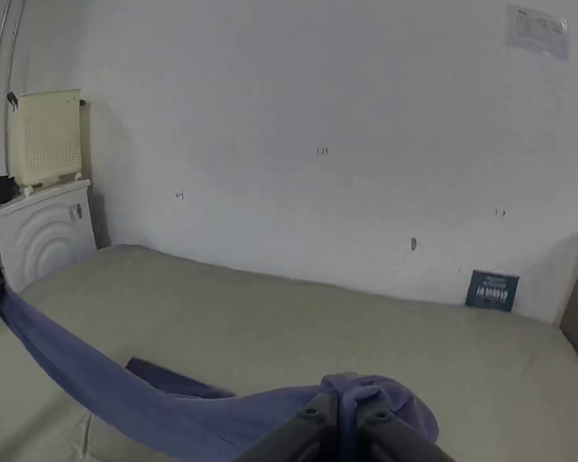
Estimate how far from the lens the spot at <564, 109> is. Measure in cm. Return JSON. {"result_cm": 61.0}
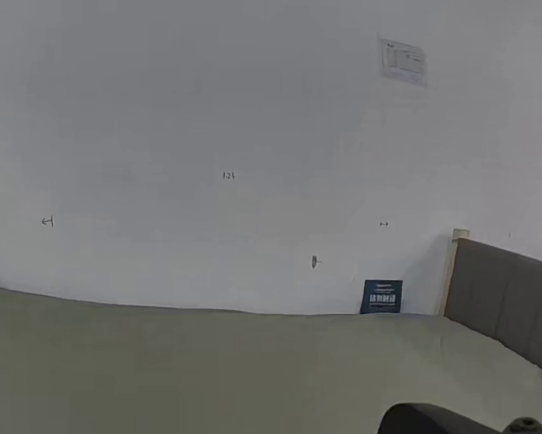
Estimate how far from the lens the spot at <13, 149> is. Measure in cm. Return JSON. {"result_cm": 104.4}
